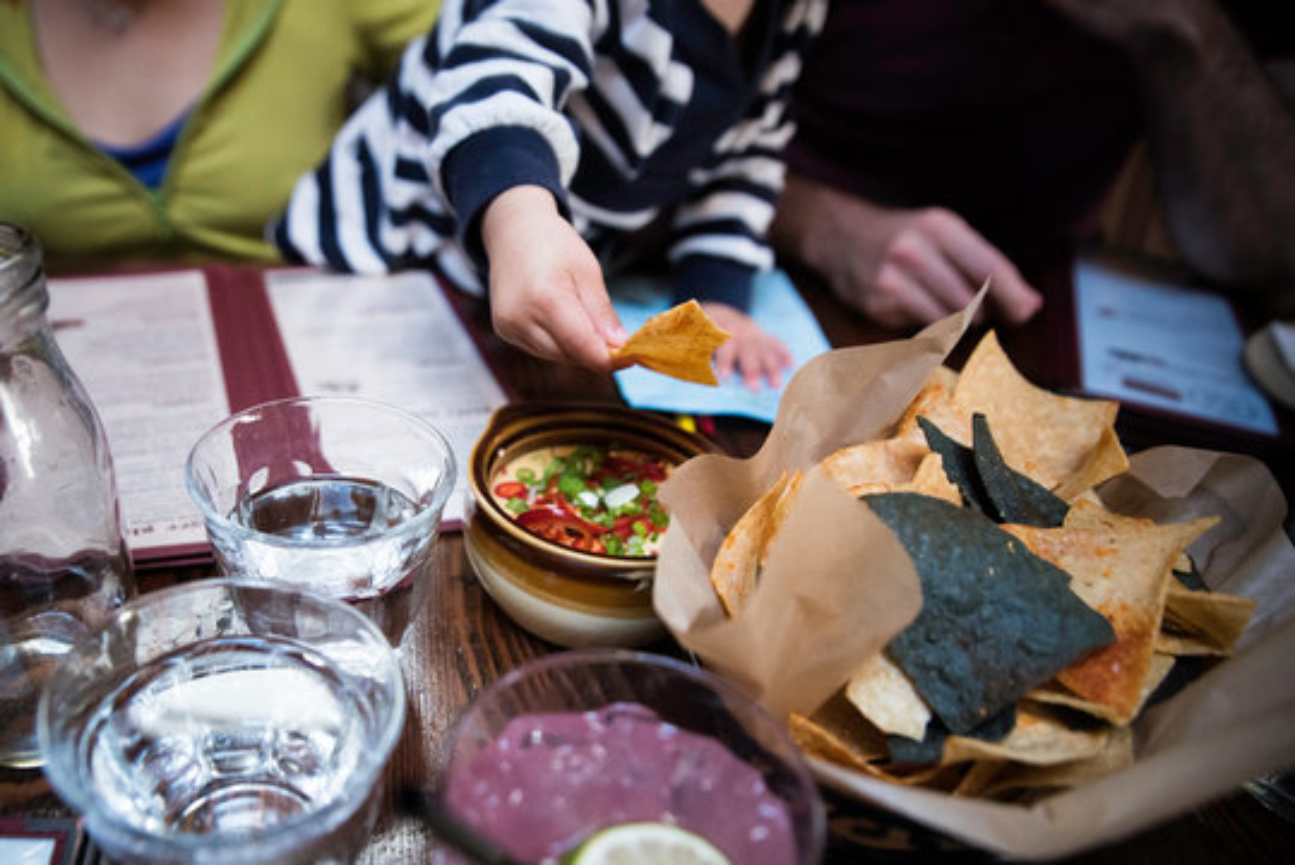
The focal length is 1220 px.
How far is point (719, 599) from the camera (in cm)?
37.3
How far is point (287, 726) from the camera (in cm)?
35.9
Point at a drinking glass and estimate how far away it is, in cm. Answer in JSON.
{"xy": [327, 500], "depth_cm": 44.0}
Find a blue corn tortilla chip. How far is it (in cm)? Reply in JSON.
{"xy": [981, 611], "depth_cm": 36.0}
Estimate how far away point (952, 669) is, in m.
0.353
